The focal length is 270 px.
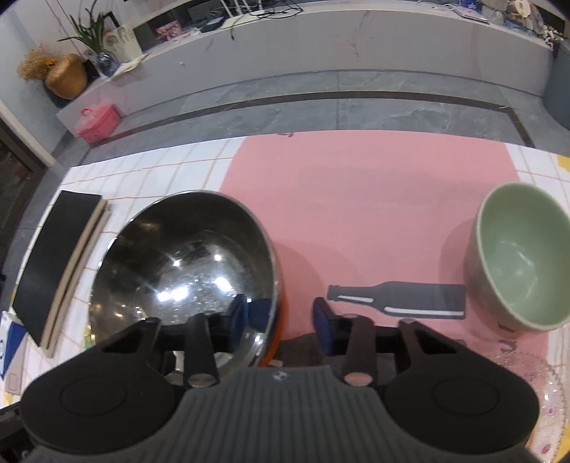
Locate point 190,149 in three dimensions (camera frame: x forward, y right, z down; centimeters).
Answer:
(30.3, -11.1, -11.0)

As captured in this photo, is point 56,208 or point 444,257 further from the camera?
point 56,208

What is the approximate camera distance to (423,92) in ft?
2.802

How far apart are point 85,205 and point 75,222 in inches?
1.04

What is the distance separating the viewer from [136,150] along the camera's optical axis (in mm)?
1148

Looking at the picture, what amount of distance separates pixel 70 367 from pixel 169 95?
1601 millimetres

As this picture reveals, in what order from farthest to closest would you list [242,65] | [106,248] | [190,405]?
[242,65], [106,248], [190,405]

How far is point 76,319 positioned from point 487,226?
15.47 inches

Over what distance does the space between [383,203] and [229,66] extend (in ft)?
4.076

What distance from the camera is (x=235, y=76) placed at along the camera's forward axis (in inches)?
44.60

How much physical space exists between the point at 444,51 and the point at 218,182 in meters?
1.191

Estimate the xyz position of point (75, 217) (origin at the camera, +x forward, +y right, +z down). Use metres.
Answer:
(0.276, -0.271, -0.029)

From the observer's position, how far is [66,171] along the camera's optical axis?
1.416 meters

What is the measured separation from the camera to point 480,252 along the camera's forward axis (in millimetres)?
118

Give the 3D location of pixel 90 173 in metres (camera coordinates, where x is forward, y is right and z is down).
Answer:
(0.368, -0.331, -0.112)

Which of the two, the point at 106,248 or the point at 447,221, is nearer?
the point at 447,221

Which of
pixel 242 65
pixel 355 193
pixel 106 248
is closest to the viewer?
pixel 355 193

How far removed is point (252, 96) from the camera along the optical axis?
1.079m

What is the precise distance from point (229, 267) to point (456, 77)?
1332 millimetres

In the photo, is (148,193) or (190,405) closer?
(190,405)

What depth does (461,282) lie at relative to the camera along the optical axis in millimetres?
157

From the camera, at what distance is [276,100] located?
1.012 m

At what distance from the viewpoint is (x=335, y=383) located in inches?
2.13
